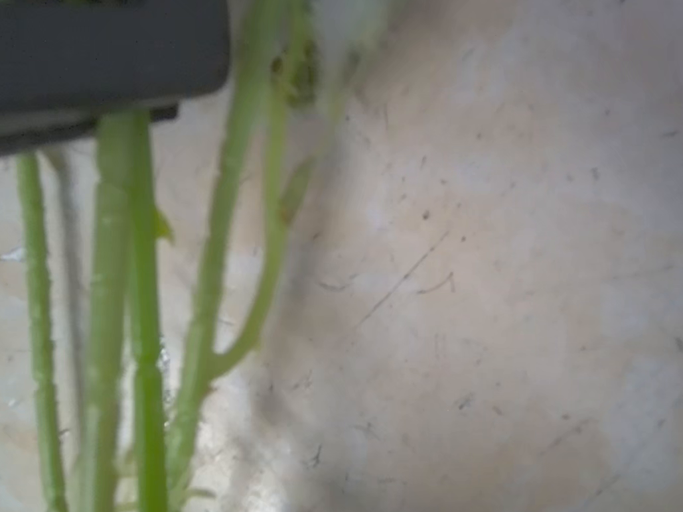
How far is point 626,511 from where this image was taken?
0.086 metres

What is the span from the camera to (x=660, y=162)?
0.299 feet

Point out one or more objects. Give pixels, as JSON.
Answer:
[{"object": "stems", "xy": [115, 373]}]

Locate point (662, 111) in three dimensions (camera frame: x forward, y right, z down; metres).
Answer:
(0.092, 0.066, -0.027)

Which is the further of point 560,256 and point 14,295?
point 14,295

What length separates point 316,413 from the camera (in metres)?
0.101

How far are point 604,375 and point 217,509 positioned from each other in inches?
3.65

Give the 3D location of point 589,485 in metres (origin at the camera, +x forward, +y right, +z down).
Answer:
(0.088, 0.052, 0.045)

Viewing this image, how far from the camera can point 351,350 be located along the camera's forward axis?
0.101m

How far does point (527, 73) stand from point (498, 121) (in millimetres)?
11

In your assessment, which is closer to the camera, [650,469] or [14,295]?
[650,469]

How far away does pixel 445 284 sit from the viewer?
98 mm

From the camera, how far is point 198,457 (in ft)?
0.348

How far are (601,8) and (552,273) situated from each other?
0.172 ft

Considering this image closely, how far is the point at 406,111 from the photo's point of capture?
0.337 feet

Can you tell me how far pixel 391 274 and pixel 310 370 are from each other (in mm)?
28

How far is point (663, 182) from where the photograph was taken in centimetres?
9.1
